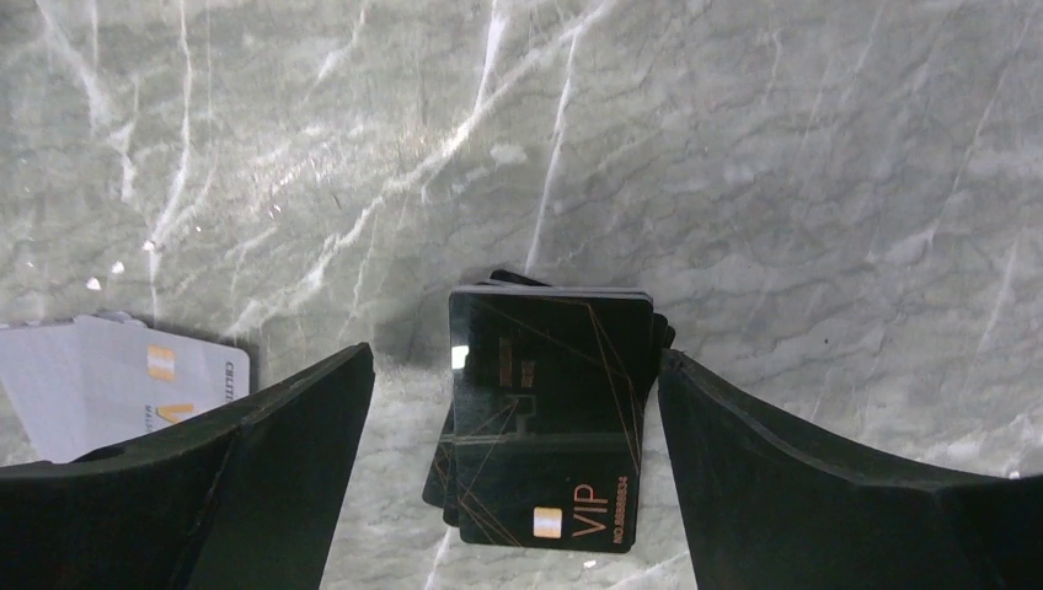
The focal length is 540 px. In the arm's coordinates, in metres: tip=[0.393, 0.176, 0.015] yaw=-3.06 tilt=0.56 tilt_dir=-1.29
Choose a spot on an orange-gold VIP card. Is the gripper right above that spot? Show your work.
Orange-gold VIP card: pixel (552, 344)
Going straight down, the gripper lands at: (510, 359)
Error right in the picture ~ 0.012 m
Error up in the picture ~ 0.006 m
Picture right, in the arm's axes = (cos(yaw), sin(yaw)) = (cos(-3.06), sin(-3.06)) = (-0.997, -0.082)
Picture up, in the arm's axes = (-sin(yaw), cos(yaw)) = (0.082, -0.997)
Move = error right * picture right + error up * picture up = 0.012 * (-0.997, -0.082) + 0.006 * (0.082, -0.997) = (-0.011, -0.007) m
New position = tip + move = (0.393, 0.176) + (-0.011, -0.007) = (0.382, 0.169) m
Distance to move = sqrt((-0.011)**2 + (-0.007)**2) = 0.013 m
Lined up (within 0.02 m)? 0.013 < 0.02, so yes
